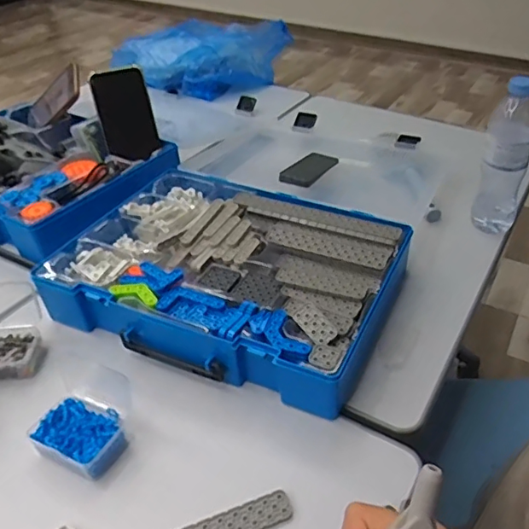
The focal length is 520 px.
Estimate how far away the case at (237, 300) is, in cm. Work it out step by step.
Edge pixels: (39, 264), (361, 376)
Real size ≈ 41.0 cm
Size in the image = √((361 − 39)² + (376 − 264)²) = 341 px
Distance = focal length × real size ÷ size in the image = 520 × 41.0 ÷ 341 = 62.5 cm
